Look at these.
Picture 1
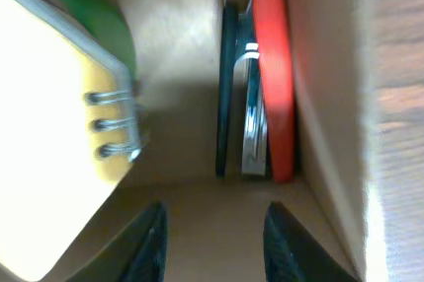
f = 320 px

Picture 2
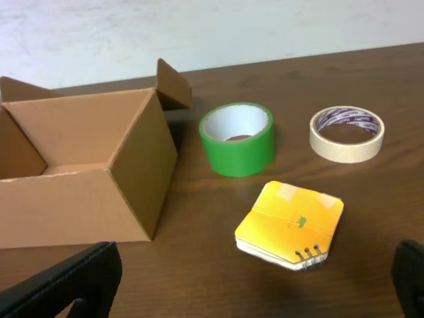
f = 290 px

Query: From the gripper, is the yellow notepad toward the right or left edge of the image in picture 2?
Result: Right.
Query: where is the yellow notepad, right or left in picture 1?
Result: Left.
